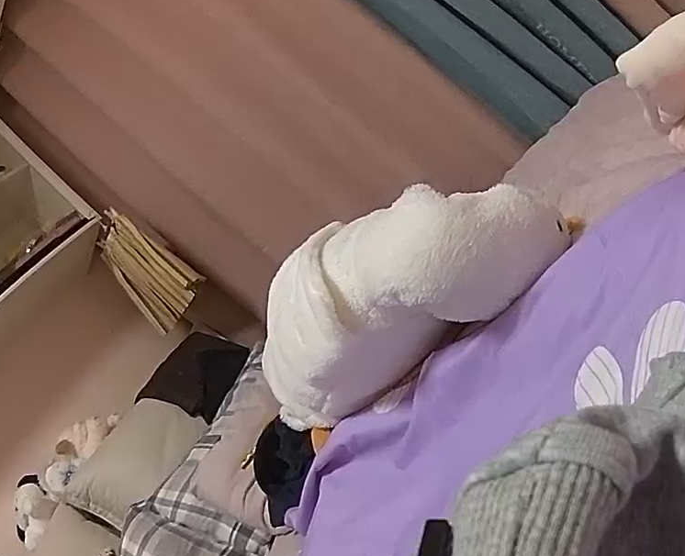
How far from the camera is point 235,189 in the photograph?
1658 millimetres

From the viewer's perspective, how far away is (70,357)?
1.775 meters

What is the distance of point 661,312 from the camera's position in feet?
1.249

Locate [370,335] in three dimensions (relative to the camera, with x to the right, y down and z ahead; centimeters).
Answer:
(3.0, 6.2, 60.6)

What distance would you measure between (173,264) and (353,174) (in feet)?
2.087

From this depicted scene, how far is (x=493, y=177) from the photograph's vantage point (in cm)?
132.7

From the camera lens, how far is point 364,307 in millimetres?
593

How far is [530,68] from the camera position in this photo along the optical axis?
3.714ft

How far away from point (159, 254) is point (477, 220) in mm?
1393

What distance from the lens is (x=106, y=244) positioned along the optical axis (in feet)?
6.062

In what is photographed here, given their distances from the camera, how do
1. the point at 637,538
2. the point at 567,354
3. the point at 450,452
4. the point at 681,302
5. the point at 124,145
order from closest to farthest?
the point at 637,538
the point at 681,302
the point at 567,354
the point at 450,452
the point at 124,145

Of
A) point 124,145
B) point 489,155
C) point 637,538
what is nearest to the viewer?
point 637,538

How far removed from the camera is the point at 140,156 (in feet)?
5.700

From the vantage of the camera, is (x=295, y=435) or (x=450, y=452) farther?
(x=295, y=435)

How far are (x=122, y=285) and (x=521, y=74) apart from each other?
152.7cm

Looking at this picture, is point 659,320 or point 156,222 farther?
point 156,222

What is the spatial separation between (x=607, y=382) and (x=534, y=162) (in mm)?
677

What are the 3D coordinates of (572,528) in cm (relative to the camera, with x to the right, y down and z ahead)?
(3.6, 4.0, 7.8)

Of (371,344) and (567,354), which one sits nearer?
(567,354)

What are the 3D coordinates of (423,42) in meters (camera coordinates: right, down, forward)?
(0.154, -0.552, 1.226)

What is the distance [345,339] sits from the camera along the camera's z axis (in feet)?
1.973

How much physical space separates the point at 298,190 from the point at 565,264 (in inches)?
45.07

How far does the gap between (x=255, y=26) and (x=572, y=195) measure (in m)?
1.026
